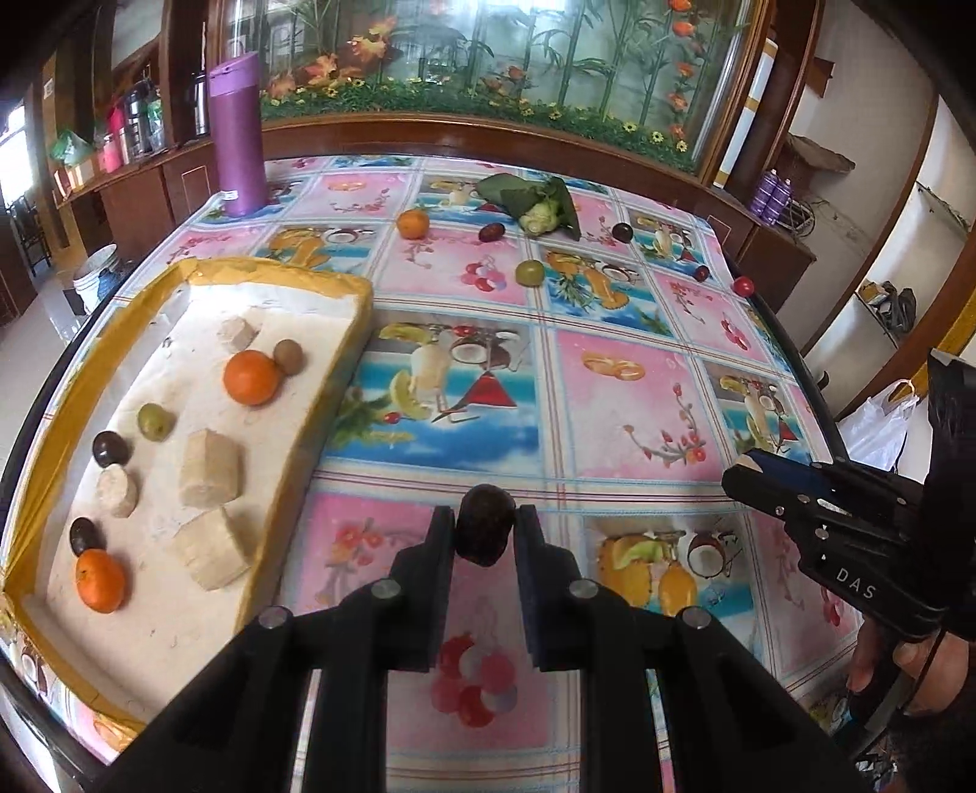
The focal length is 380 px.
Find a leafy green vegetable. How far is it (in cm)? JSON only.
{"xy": [537, 205], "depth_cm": 35.6}
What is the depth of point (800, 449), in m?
0.261
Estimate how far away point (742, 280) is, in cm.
40.2
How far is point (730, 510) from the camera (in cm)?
21.3
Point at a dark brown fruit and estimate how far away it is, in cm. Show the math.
Location: (487, 531)
Endpoints: (470, 561), (496, 486)
Size in the image = √((496 - 470)² + (561 - 486)²) = 79 px
True size ≈ 2.6 cm
Depth = focal length × true size / size in the image = 380 × 2.6 / 79 = 12.5 cm
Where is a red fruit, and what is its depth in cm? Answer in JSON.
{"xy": [743, 285], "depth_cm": 40.3}
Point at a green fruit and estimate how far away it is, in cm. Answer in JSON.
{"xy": [529, 272], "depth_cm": 30.2}
